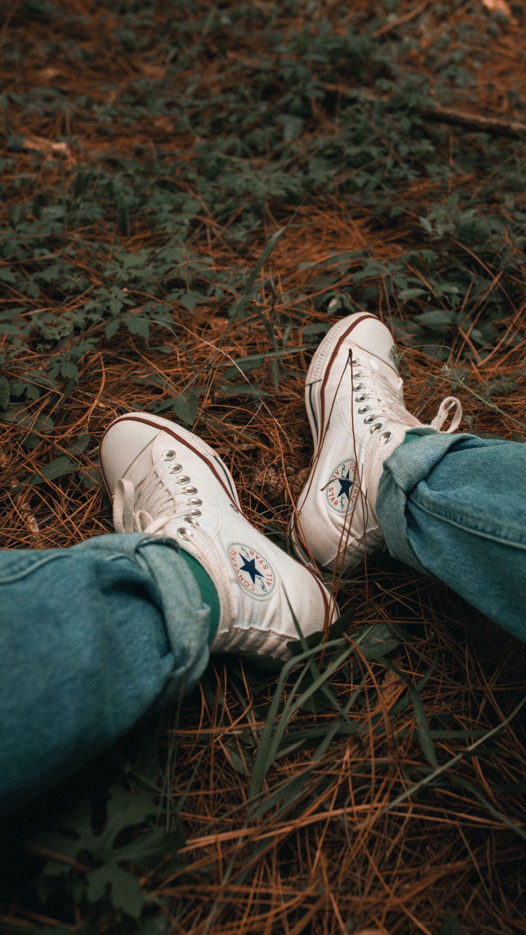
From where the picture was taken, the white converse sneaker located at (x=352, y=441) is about 677 mm away.
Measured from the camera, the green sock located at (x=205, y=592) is 519 mm away.
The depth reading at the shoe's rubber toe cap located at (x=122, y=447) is 672 mm.
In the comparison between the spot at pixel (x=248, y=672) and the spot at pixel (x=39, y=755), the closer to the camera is the spot at pixel (x=39, y=755).
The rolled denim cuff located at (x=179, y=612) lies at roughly 473 mm from the camera.
